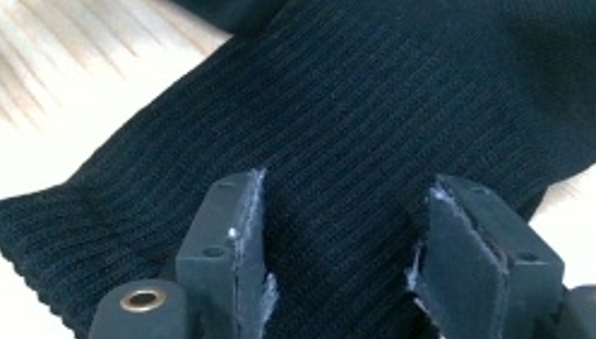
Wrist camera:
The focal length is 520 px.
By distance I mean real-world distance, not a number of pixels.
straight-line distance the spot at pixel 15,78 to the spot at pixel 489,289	14.8 centimeters
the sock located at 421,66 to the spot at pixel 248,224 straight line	6.2 centimeters
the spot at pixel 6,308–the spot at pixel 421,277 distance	9.5 centimeters
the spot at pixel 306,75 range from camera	12.0 centimeters
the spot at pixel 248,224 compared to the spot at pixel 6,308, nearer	the spot at pixel 248,224
